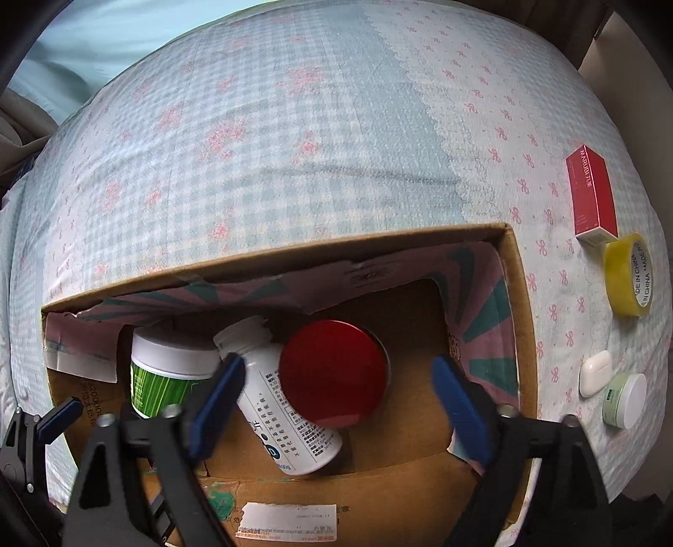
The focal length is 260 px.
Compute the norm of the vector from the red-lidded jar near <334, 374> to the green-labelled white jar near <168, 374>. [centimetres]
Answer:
9.9 cm
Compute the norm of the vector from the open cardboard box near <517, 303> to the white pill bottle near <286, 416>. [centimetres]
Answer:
13.3 cm
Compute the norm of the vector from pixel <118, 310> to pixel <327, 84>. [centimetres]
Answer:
26.7 cm
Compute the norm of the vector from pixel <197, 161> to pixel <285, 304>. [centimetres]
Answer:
17.6 cm
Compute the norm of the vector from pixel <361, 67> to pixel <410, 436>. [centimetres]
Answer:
35.3 cm
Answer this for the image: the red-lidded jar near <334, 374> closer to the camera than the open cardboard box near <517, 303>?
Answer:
No
